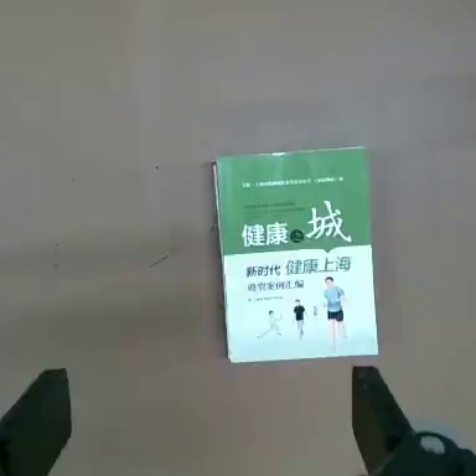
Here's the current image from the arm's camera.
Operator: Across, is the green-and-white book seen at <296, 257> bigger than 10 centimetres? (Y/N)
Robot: Y
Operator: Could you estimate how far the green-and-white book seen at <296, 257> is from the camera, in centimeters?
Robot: 55.5
